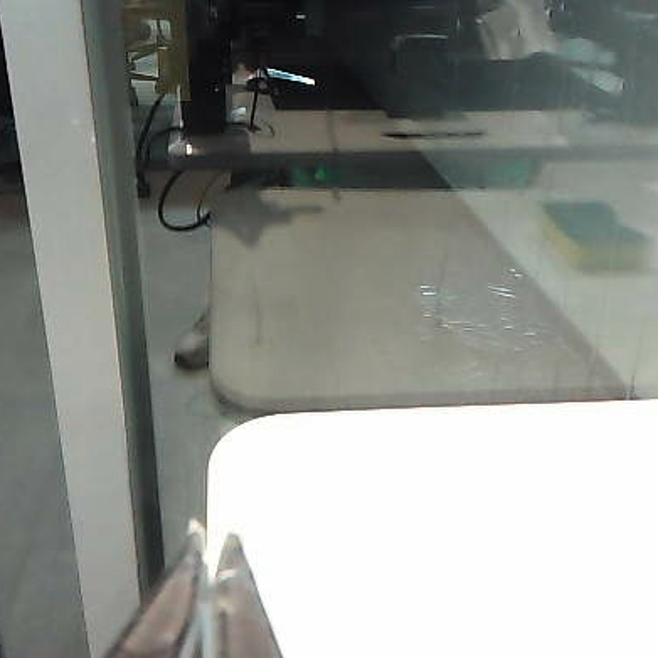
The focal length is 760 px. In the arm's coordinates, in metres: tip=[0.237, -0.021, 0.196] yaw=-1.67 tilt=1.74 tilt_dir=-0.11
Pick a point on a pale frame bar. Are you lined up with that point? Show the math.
Pale frame bar: pixel (56, 238)
Spot straight below the gripper: below the picture
Error right in the picture ≈ -0.101 m
Error up in the picture ≈ 0.258 m
Picture right, in the arm's axes = (cos(yaw), sin(yaw)) = (cos(-1.67), sin(-1.67)) = (-0.099, -0.995)
Picture up, in the arm's axes = (-sin(yaw), cos(yaw)) = (0.995, -0.099)
Move = error right * picture right + error up * picture up = -0.101 * (-0.099, -0.995) + 0.258 * (0.995, -0.099) = (0.267, 0.075) m
New position = tip + move = (0.237, -0.021) + (0.267, 0.075) = (0.504, 0.054) m
Length of the move = sqrt(0.267^2 + 0.075^2) = 0.277 m
Lined up (within 0.02 m)? 0.277 >= 0.02, so no
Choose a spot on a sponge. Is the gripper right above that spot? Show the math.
Sponge: pixel (593, 234)
Spot straight below the gripper: below the picture
Error right in the picture ≈ 0.189 m
Error up in the picture ≈ 0.365 m
Picture right, in the arm's axes = (cos(yaw), sin(yaw)) = (cos(-1.67), sin(-1.67)) = (-0.099, -0.995)
Picture up, in the arm's axes = (-sin(yaw), cos(yaw)) = (0.995, -0.099)
Move = error right * picture right + error up * picture up = 0.189 * (-0.099, -0.995) + 0.365 * (0.995, -0.099) = (0.344, -0.224) m
New position = tip + move = (0.237, -0.021) + (0.344, -0.224) = (0.581, -0.245) m
Length of the move = sqrt(0.344^2 + (-0.224)^2) = 0.411 m
Lined up (within 0.02 m)? 0.411 >= 0.02, so no
